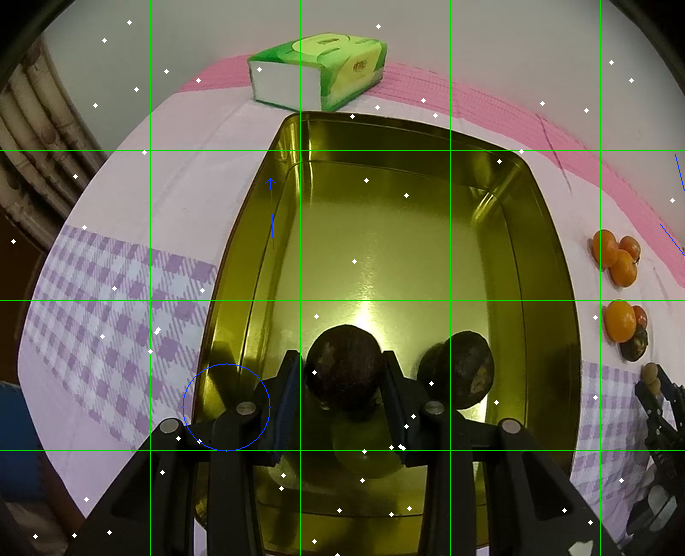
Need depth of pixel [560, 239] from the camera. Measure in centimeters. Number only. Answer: 17.6
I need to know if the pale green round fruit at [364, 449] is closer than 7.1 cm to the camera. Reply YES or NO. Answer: NO
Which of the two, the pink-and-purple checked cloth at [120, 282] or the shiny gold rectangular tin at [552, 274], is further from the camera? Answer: pink-and-purple checked cloth
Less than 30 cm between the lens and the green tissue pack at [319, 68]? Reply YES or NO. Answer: YES
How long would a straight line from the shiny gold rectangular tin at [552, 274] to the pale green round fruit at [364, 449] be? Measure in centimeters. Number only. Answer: 14.0
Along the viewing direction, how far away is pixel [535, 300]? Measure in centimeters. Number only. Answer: 13.6
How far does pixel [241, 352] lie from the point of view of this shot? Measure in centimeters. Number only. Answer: 12.7
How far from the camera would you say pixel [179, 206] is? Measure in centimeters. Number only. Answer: 17.0
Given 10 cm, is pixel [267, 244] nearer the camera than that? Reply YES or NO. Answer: NO
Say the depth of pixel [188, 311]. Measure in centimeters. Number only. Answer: 14.0
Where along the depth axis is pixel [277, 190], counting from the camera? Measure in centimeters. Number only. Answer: 15.4
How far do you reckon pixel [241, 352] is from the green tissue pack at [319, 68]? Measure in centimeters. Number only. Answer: 22.7
